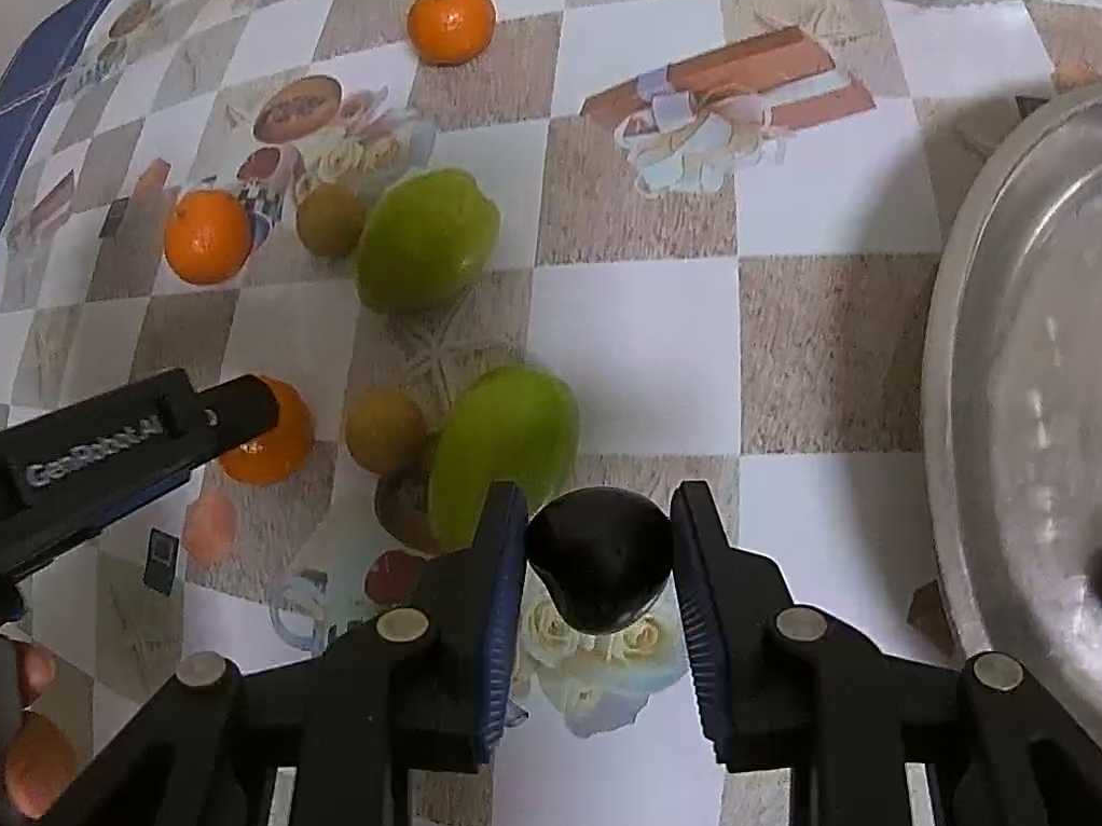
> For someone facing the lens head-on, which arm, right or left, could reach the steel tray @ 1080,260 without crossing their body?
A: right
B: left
B
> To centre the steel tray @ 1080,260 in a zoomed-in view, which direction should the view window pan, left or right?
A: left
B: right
B
